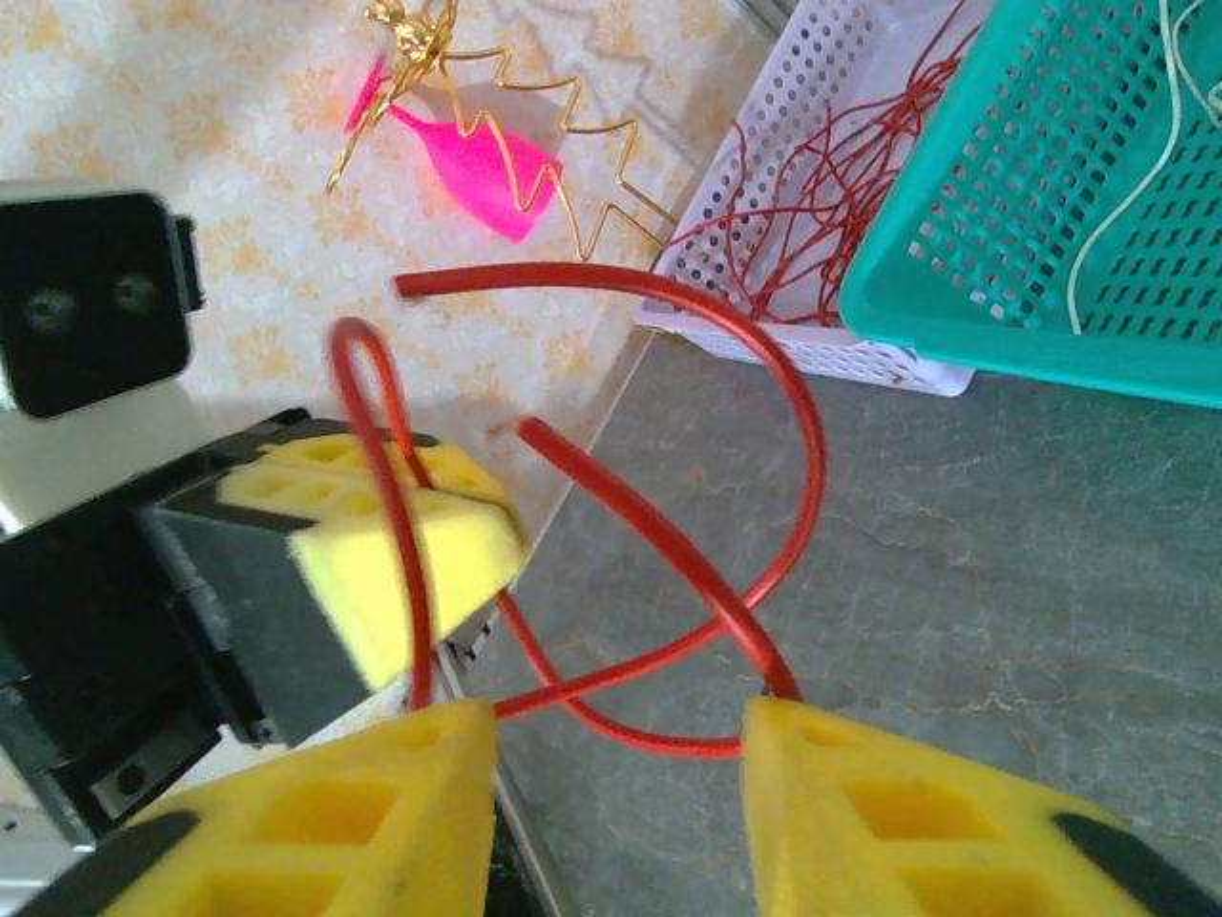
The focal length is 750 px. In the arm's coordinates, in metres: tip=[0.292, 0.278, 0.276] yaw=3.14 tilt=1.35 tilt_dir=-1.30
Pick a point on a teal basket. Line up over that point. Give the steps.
Teal basket: at (1051, 125)
Spot straight below the gripper: below the picture
Gap right in the picture ~ 0.093 m
Gap up in the picture ~ 0.318 m
Picture right, in the arm's axes = (cos(yaw), sin(yaw)) = (cos(3.14), sin(3.14)) = (-1.000, 0.002)
Picture up, in the arm's axes = (-sin(yaw), cos(yaw)) = (-0.002, -1.000)
Move = gap right * picture right + gap up * picture up = 0.093 * (-1.000, 0.002) + 0.318 * (-0.002, -1.000) = (-0.094, -0.318) m
Goal = tip + move = (0.292, 0.278) + (-0.094, -0.318) = (0.198, -0.040) m
Length of the move = sqrt((-0.094)**2 + (-0.318)**2) = 0.332 m
Lined up before the move (within 0.02 m)? 0.332 >= 0.02, so no
